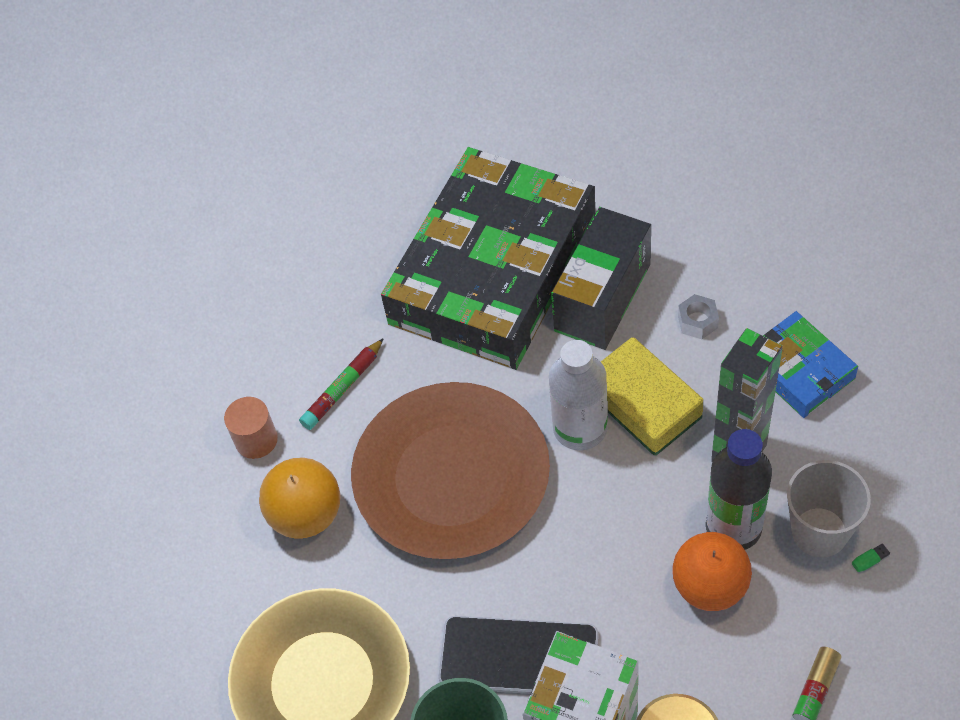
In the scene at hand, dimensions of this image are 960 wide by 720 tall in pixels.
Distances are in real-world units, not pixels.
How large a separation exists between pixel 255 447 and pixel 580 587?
359 mm

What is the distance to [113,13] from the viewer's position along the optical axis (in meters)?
1.91

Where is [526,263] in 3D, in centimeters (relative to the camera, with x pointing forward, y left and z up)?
(158.2, -4.9, 10.1)

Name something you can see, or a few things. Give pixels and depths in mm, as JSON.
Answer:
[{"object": "cylinder", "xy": [251, 427], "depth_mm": 1515}, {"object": "box", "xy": [601, 277], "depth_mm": 1547}]

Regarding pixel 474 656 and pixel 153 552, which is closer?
pixel 474 656

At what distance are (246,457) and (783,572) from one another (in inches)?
21.65

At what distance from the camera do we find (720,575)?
54.15 inches

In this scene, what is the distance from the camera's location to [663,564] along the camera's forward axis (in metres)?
1.45

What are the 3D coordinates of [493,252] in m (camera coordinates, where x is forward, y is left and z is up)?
(1.593, -0.014, 0.113)

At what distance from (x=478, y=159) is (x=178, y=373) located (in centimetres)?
39.9

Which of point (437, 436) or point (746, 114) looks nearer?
point (437, 436)

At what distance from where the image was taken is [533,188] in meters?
1.63

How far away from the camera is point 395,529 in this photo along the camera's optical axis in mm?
1481

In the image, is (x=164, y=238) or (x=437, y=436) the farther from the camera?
(x=164, y=238)

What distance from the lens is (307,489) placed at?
1449 mm

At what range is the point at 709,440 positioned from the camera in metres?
1.52

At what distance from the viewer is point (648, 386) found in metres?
1.52

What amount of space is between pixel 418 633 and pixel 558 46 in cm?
75.9
